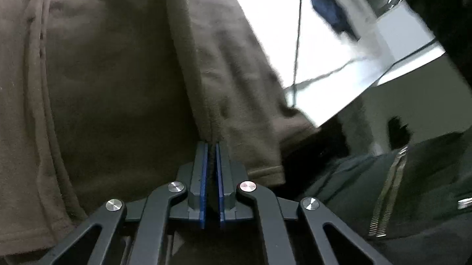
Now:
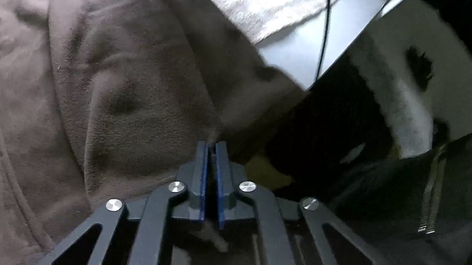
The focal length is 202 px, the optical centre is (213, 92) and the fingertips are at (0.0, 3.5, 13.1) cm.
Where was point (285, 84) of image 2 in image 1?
[302, 121]
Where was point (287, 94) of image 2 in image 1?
[303, 128]
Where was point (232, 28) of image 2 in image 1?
[271, 73]
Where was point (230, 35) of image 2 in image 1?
[269, 78]
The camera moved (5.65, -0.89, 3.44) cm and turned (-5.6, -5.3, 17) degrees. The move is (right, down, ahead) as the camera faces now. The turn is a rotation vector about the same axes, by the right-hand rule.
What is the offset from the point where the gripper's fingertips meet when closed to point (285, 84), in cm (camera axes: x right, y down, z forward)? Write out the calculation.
Match in image 1: (302, 121)
Lens distortion: too large to triangulate
Depth by eye: about 15.0 cm
Right of the camera: about 5.6 cm
Down from the camera: about -0.6 cm
Offset = (right, down, depth) - fingertips = (5.6, -0.6, 15.0) - (0.0, 3.5, 13.1) = (5.6, -4.1, 1.9) cm
Between the fingers? no
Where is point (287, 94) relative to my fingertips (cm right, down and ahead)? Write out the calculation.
Match in image 1: (303, 128)
Lens distortion: too large to triangulate
Depth by eye: about 14.6 cm
Right of the camera: about 5.6 cm
Down from the camera: about 0.2 cm
Offset = (right, down, depth) - fingertips = (5.6, 0.2, 14.6) - (0.0, 3.5, 13.1) = (5.6, -3.3, 1.5) cm
Between the fingers? no
